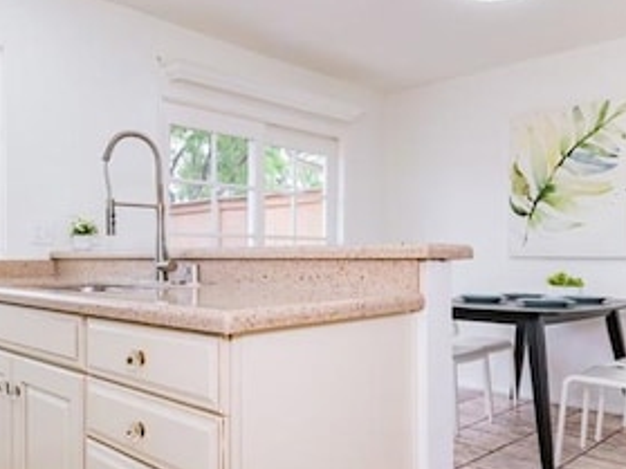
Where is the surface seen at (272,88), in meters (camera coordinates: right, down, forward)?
(-0.30, -0.97, 3.89)

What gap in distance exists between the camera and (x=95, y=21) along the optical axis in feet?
9.62

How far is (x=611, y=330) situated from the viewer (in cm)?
351

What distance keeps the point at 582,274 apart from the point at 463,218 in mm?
884

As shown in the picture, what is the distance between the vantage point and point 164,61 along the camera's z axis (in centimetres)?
325

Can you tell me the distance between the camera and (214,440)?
99 centimetres

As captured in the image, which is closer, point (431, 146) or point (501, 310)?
point (501, 310)

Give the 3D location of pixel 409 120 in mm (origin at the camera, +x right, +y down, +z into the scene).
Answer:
(731, -905, 4808)

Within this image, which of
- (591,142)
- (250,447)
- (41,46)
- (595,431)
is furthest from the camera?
(591,142)

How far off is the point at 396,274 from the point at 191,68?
2.38m

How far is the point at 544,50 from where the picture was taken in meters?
4.01

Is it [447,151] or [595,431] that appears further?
[447,151]

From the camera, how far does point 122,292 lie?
198cm

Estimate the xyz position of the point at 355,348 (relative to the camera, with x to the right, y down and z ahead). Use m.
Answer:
(0.08, 0.25, 1.25)

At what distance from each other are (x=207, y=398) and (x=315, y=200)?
3511 millimetres

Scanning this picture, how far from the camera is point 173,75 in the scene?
10.7 ft

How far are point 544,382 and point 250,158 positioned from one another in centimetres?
229

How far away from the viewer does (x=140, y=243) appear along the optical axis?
3136 millimetres

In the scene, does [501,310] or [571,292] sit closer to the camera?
[501,310]

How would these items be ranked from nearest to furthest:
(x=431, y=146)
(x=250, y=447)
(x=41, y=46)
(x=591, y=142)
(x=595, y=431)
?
1. (x=250, y=447)
2. (x=41, y=46)
3. (x=595, y=431)
4. (x=591, y=142)
5. (x=431, y=146)

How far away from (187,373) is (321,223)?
3.48 meters

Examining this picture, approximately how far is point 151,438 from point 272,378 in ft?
0.97

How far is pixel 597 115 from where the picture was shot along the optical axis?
153 inches
